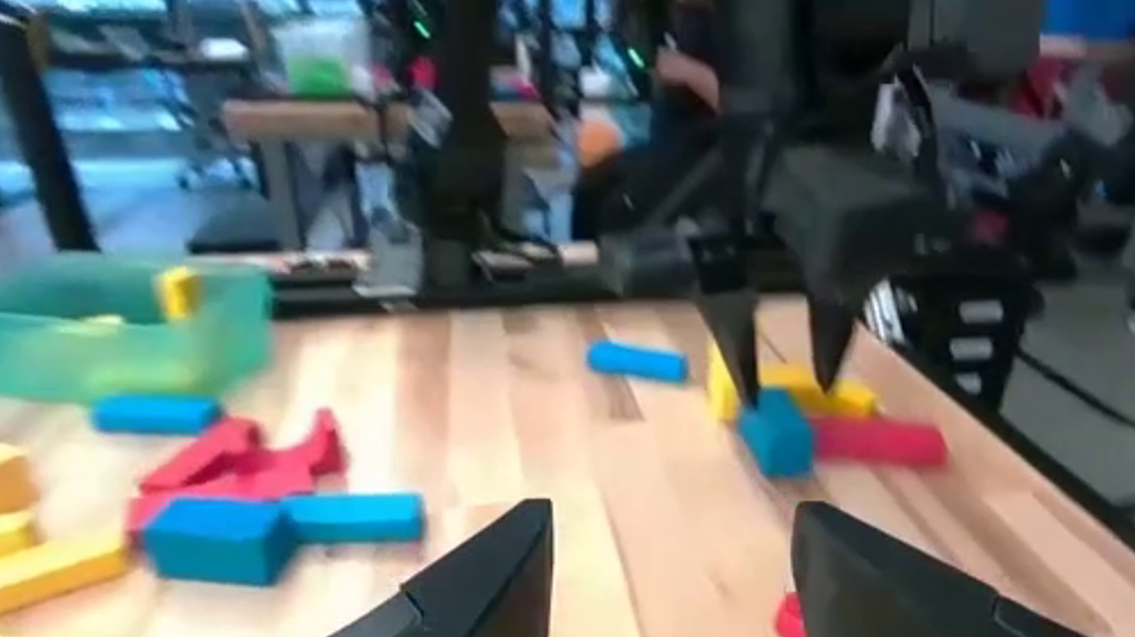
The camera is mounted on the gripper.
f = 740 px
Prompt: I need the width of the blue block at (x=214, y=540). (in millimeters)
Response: 39

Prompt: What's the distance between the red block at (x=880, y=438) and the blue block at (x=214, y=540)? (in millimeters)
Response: 378

